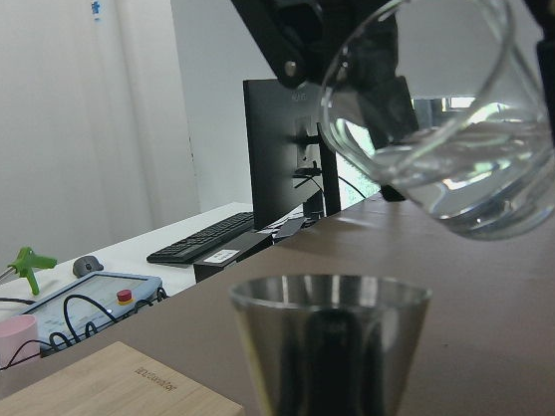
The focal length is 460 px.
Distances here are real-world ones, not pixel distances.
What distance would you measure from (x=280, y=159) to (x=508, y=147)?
955mm

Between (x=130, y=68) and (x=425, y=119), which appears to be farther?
(x=130, y=68)

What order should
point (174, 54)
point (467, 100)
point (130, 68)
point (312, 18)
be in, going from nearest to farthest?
point (467, 100), point (312, 18), point (174, 54), point (130, 68)

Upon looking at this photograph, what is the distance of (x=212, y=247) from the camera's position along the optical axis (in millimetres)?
1278

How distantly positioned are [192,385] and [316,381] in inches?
13.44

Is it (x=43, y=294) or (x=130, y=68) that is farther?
(x=130, y=68)

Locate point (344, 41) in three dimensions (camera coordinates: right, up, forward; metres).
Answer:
(0.021, 0.053, 0.147)

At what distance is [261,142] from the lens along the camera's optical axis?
974 millimetres

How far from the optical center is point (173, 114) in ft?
7.846

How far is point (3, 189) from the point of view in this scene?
2322 millimetres

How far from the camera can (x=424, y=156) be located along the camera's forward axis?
124mm

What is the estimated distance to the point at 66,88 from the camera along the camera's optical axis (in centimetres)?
253.7

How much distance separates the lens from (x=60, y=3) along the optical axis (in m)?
2.456

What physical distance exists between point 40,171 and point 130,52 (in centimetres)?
78.9

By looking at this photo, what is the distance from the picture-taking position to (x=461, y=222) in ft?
0.459

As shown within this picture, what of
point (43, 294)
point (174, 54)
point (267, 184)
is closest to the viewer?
point (267, 184)

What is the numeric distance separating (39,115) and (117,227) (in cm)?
74.0

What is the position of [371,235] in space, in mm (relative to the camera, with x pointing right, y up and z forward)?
(198, -58, 980)

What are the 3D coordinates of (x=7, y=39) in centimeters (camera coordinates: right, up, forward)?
(-133.7, 83.7, 229.6)

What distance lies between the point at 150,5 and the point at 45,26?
0.600 metres

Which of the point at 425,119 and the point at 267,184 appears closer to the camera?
the point at 425,119

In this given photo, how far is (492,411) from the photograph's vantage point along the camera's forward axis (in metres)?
0.440

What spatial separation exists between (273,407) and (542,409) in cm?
35.4
